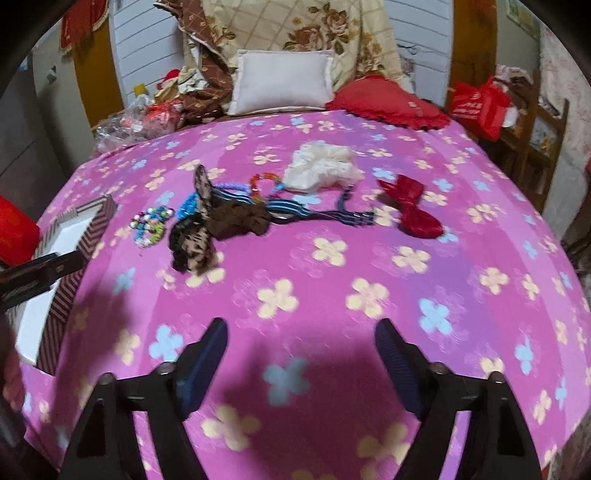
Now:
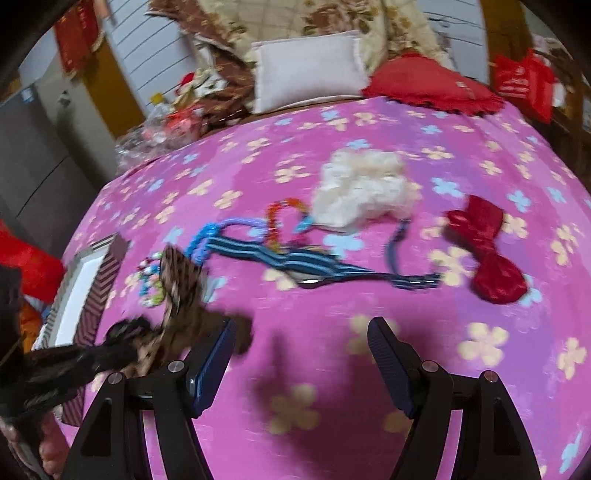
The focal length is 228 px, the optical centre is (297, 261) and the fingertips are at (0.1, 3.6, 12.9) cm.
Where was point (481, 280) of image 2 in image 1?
[405, 224]
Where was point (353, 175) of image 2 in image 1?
[315, 158]
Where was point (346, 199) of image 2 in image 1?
[310, 171]
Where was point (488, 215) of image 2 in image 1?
[410, 186]
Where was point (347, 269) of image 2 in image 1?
[310, 212]
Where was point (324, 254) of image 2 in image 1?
[294, 202]
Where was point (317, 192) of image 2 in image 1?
[287, 169]
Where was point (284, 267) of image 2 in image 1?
[266, 209]
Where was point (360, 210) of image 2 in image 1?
[319, 178]
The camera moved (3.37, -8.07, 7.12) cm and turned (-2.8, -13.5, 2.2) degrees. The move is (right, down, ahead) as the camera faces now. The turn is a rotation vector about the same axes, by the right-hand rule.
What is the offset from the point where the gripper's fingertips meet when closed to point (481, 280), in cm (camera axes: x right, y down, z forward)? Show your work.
Same point in image 1: (405, 224)
Lens distortion: too large to triangulate
Depth ≈ 13.1 cm
Right of the camera ≈ 14.0 cm
Down from the camera ≈ 1.4 cm
Offset = (right, down, depth) - fingertips = (14.0, 1.4, 13.1) - (0.1, 3.6, 12.9) = (13.9, -2.2, 0.2) cm
If I closed now, would that point be between the fingertips? no
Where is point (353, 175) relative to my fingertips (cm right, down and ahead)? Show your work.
Same point in image 1: (315, 158)
Lens distortion: too large to triangulate
Depth ≈ 21.6 cm
Right of the camera ≈ 5.7 cm
Down from the camera ≈ -8.8 cm
Offset = (right, down, depth) - fingertips = (5.7, -8.8, 21.6) - (0.1, 3.6, 12.9) = (5.6, -12.4, 8.7) cm
If I closed now, would that point be between the fingertips? no
